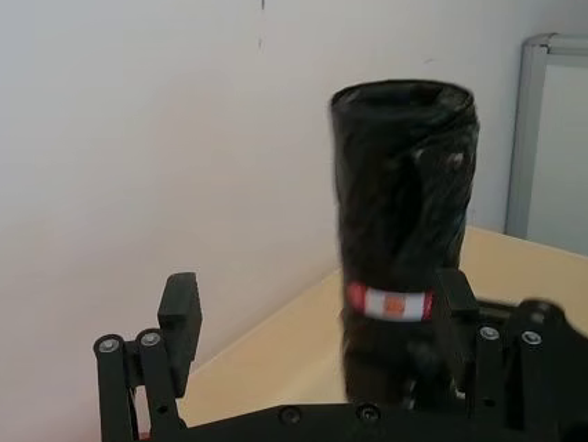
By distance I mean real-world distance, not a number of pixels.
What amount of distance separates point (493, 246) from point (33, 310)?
434 mm

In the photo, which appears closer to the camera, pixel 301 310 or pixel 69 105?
pixel 69 105

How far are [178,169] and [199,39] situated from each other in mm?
92

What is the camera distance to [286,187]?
49.0cm

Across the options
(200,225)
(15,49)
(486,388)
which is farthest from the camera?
(200,225)

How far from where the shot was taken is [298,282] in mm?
530

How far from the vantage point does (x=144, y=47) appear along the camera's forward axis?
35.7cm

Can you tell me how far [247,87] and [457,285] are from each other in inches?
12.02

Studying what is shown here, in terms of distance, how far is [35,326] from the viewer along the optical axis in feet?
1.108

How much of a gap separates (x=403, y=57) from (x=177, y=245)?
0.324 m

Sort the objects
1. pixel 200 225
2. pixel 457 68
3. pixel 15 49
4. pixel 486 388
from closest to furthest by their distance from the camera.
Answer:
pixel 486 388
pixel 15 49
pixel 200 225
pixel 457 68

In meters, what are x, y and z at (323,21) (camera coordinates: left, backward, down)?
(-0.026, -0.473, -0.171)

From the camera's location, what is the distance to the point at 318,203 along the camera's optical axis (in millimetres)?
529

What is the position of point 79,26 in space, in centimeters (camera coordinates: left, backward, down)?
(12.5, -32.1, -11.3)

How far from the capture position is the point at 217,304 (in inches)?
17.83

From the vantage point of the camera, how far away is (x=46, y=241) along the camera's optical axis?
1.094 ft

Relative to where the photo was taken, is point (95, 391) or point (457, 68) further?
point (457, 68)

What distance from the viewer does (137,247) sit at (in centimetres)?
38.4

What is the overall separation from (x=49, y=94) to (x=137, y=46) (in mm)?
67

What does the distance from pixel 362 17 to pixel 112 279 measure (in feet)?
1.072

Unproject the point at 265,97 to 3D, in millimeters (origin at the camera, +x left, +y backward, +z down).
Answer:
(23, -449, -101)

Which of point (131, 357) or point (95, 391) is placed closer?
point (131, 357)

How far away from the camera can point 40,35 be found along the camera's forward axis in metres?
0.307
